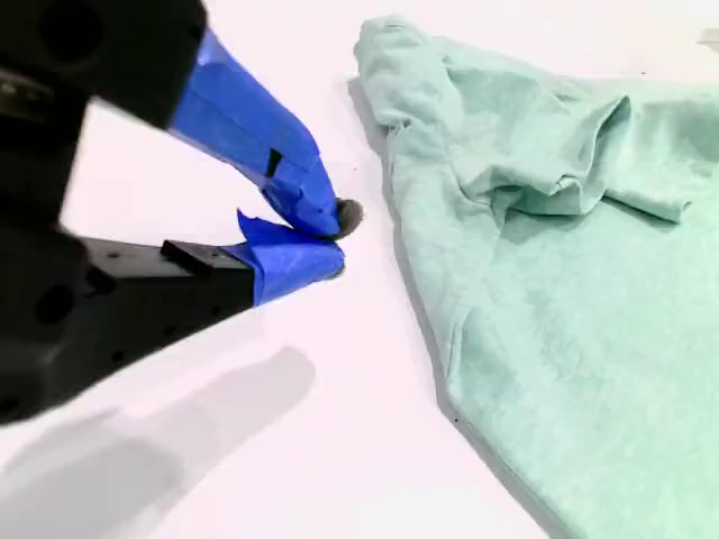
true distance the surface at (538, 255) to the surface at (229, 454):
13cm
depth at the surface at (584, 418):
14cm
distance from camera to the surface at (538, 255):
19cm
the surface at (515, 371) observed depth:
15cm
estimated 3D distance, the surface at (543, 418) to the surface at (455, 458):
3cm
